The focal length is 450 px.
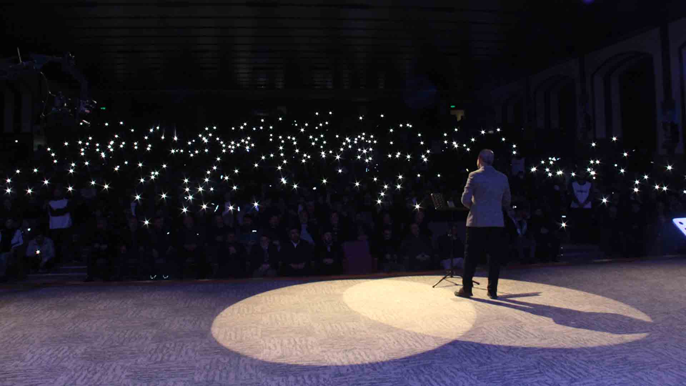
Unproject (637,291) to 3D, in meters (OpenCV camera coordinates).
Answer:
(2.82, 0.95, 4.34)

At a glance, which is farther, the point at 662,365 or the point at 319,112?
the point at 319,112

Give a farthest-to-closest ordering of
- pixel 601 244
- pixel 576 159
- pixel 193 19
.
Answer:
pixel 576 159 > pixel 193 19 > pixel 601 244

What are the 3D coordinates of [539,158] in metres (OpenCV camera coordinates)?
(4.80, -0.85, 11.03)

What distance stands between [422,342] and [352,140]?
8.92 meters

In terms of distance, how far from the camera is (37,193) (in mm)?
8391

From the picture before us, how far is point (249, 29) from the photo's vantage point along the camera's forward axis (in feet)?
32.0

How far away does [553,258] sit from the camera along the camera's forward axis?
22.9ft

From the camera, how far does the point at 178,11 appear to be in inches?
341

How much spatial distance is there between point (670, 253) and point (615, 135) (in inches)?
203

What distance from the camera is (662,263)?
237 inches

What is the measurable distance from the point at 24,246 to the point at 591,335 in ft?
24.8

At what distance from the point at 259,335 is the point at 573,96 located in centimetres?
1334

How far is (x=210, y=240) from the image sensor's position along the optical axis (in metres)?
6.94

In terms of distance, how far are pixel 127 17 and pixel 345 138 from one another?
17.8 feet

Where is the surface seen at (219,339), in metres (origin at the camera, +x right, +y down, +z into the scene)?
(-0.84, 1.00, 3.08)

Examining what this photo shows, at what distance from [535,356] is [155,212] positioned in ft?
21.8

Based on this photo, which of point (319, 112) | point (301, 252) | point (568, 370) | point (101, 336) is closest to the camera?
point (568, 370)

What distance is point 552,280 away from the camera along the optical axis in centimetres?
504

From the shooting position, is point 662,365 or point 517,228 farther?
point 517,228

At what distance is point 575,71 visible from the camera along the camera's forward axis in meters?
12.6

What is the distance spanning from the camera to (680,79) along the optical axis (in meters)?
9.54
